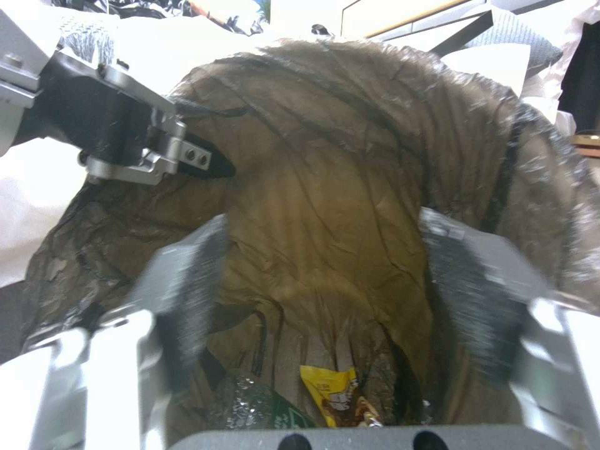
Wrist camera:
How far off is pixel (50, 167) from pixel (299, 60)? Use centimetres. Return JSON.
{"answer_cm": 39.2}

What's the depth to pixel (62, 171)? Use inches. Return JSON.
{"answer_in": 16.2}

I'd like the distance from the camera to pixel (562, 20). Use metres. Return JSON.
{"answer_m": 0.855}

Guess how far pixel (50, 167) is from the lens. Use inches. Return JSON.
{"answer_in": 16.0}

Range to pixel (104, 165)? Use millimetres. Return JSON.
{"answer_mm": 168}

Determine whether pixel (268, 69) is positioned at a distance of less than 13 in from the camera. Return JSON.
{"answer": true}

